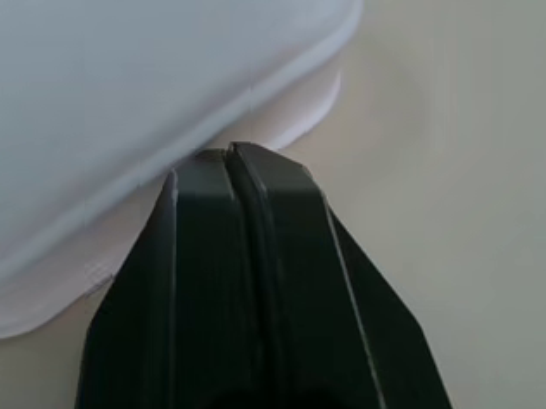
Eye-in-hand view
Query: How far does the camera sit from point 59,85, in inches?
Result: 3.5 in
Query: I'd like to know which is nearer the camera: point 135,45 or point 263,245.
Result: Point 263,245
Query: Quick sanity check: point 35,68 more than 1.7 in out from the camera?
Result: Yes
Query: What is the distance between the camera and point 204,99, in inches?
Result: 3.6 in
Query: Tell me the distance between the camera and point 175,69. Answer in inches.
Result: 3.7 in
Query: How far does the camera sit from point 95,221, in inches?
Result: 3.5 in
